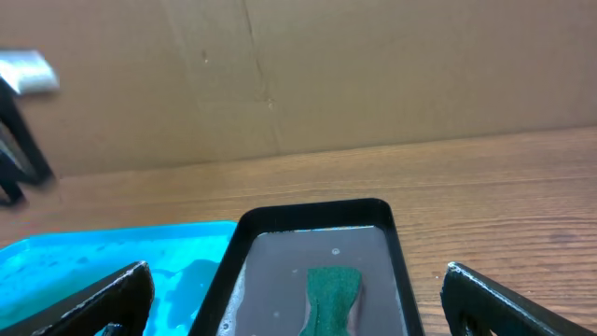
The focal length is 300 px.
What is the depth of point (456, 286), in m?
0.087
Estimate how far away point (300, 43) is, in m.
0.531
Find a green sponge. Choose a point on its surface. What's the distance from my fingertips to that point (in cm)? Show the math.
Where the fingertips would meet: at (295, 278), depth ≈ 9.5 cm
Green sponge: at (332, 281), depth ≈ 28.6 cm
Forward = object depth - fingertip depth = 28.6 - 9.5 = 19.1 cm
Right of the fingertips ≈ 3.5 cm
Down from the fingertips ≈ 7.4 cm
Total distance = √(forward² + right² + down²) = √(19.1² + 3.5² + 7.4²) = 20.8 cm
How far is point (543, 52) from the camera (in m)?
0.485
